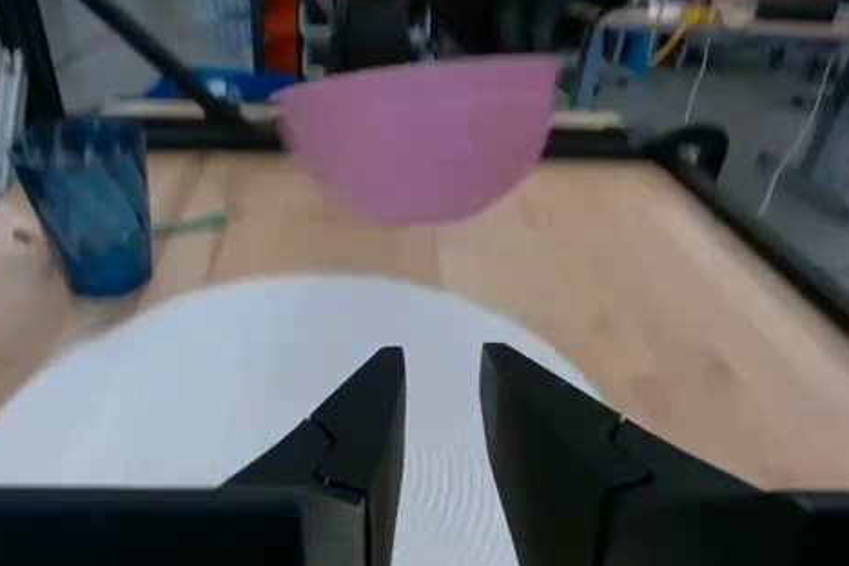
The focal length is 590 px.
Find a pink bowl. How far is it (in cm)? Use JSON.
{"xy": [414, 138], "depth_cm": 25.6}
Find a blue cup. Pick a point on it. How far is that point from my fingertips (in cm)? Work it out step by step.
Where the fingertips would meet: at (440, 367), depth ~ 10.9 cm
Blue cup: at (100, 236), depth ~ 41.8 cm
Ahead = object depth - fingertip depth = 41.8 - 10.9 = 30.9 cm
Right of the fingertips ~ -21.2 cm
Down from the fingertips ~ -4.0 cm
Straight-line distance = sqrt(ahead**2 + right**2 + down**2) = sqrt(30.9**2 + (-21.2)**2 + (-4.0)**2) = 37.7 cm
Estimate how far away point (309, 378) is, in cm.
37.7
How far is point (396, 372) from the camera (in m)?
0.090
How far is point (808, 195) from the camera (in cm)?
262.8
